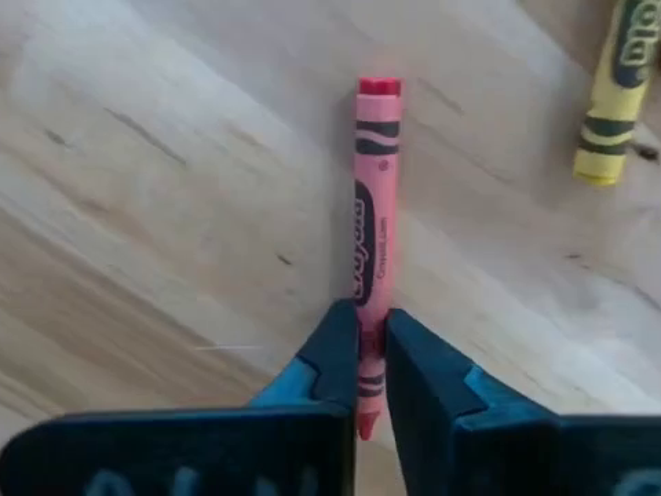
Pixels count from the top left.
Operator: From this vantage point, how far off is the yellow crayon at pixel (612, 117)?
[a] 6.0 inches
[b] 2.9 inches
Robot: [b]
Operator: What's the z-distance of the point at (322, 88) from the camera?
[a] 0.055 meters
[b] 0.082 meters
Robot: [b]
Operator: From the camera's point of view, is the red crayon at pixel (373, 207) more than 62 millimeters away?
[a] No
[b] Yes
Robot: [b]
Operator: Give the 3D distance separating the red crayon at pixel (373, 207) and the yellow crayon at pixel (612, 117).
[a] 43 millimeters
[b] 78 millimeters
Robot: [a]
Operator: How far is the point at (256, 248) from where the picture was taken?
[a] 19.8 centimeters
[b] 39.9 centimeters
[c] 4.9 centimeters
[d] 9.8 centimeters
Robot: [d]
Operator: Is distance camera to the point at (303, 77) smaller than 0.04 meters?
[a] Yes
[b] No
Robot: [b]
